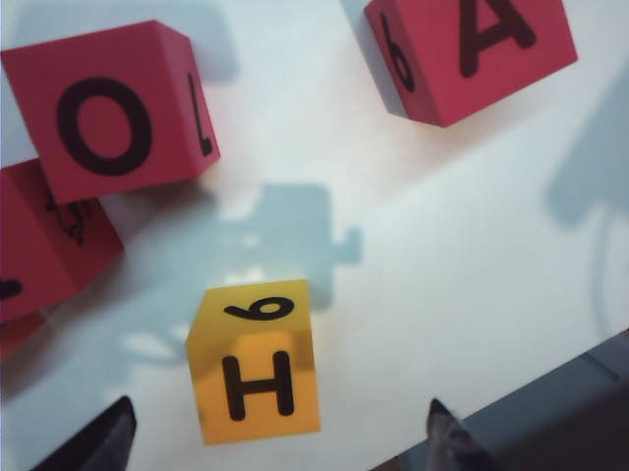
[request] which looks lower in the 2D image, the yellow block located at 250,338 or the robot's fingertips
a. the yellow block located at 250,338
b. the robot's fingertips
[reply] b. the robot's fingertips
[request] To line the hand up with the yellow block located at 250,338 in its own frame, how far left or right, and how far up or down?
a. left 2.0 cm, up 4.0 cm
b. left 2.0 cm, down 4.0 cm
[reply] b. left 2.0 cm, down 4.0 cm
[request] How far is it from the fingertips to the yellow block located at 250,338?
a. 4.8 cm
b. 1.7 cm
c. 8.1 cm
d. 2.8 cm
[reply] c. 8.1 cm
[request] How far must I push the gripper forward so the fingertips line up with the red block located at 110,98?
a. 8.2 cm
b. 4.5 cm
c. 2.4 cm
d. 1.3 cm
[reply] a. 8.2 cm
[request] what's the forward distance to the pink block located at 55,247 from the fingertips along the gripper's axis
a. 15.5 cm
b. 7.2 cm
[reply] b. 7.2 cm
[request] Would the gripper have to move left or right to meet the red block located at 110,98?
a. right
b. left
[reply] b. left
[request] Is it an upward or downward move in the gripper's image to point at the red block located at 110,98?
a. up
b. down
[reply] a. up
